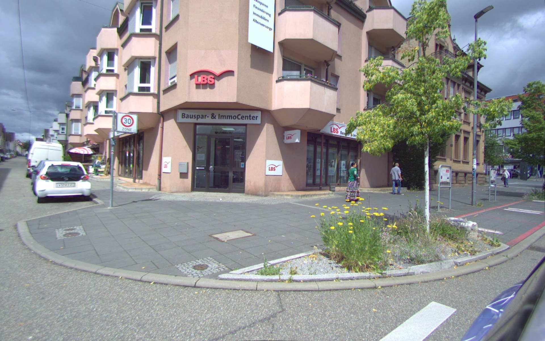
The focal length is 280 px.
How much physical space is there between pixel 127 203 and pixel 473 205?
43.6 ft

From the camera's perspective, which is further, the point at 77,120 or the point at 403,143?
the point at 77,120

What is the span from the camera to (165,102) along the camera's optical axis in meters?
12.6

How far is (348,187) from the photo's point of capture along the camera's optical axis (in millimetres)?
11528

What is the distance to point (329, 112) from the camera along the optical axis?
12219mm

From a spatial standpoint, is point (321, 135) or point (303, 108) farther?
point (321, 135)

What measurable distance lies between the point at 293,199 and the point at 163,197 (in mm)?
5050

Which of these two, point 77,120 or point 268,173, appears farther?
point 77,120

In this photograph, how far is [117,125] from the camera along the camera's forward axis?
8.78 meters

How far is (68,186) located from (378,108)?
35.2 ft

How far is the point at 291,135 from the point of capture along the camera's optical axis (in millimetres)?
12310

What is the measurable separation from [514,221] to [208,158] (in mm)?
12522

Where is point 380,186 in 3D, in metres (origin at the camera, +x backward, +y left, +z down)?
(-17.76, -7.03, 1.16)

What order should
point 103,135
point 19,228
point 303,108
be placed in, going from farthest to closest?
point 103,135 > point 303,108 > point 19,228

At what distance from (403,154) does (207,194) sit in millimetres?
13735

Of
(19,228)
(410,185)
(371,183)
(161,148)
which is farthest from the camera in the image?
(410,185)

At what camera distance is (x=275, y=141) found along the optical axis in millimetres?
12353

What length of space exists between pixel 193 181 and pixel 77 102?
28126 millimetres

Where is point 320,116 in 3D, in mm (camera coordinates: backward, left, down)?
(-12191, -2246, -2119)

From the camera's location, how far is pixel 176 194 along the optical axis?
11653mm

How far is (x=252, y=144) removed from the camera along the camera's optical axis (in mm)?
12061

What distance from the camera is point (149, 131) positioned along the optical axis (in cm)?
1485

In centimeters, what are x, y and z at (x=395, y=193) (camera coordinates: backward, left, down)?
(-1552, -696, 136)
